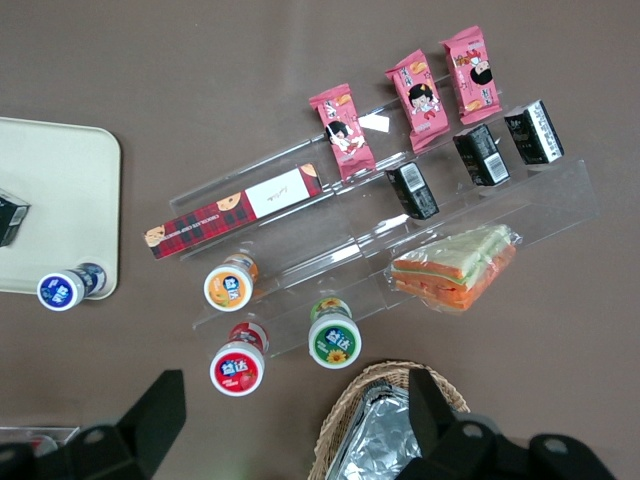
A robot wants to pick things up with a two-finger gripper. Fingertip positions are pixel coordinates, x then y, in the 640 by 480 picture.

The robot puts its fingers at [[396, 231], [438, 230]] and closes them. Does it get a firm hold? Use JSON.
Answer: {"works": false, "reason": "misses"}

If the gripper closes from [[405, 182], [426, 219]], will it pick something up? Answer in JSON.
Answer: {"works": false, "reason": "finger_hits_object"}

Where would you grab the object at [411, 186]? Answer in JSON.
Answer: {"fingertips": [[392, 199], [428, 180]]}

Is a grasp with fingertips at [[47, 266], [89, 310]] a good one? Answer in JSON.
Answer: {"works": true}

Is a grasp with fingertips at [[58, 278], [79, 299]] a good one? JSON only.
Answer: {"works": false, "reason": "too_narrow"}

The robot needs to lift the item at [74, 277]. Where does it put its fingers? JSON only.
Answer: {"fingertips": [[59, 263], [82, 308]]}

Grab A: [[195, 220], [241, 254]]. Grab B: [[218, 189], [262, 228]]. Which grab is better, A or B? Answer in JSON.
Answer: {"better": "B", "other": "finger_hits_object"}

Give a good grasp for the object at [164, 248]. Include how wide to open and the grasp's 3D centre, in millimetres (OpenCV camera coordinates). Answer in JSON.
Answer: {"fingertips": [[228, 191], [248, 228]], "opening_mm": 57, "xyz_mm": [-116, -41, 523]}

